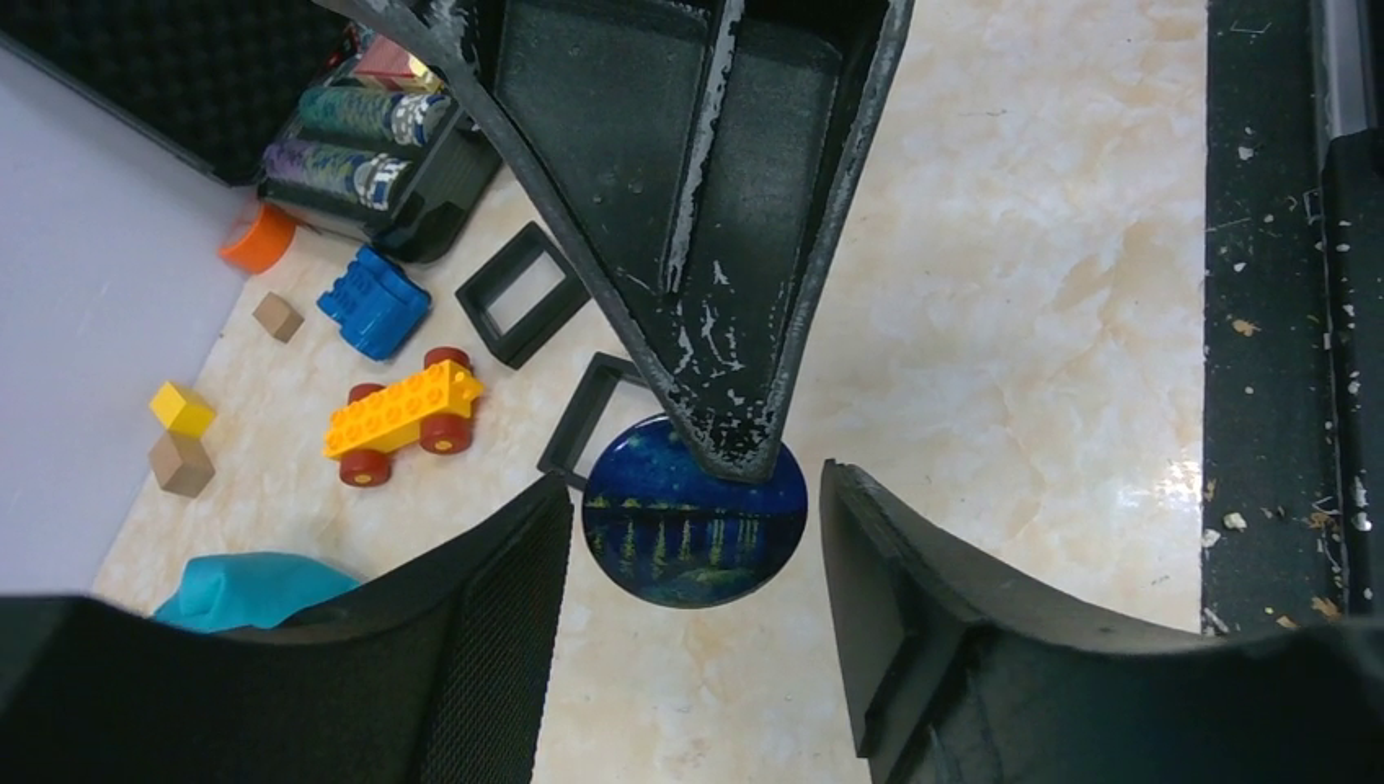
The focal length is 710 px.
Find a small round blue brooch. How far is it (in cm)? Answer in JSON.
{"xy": [676, 549], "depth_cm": 13.6}
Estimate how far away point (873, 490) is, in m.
0.131
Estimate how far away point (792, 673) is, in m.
0.281
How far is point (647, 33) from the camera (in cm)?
10.5
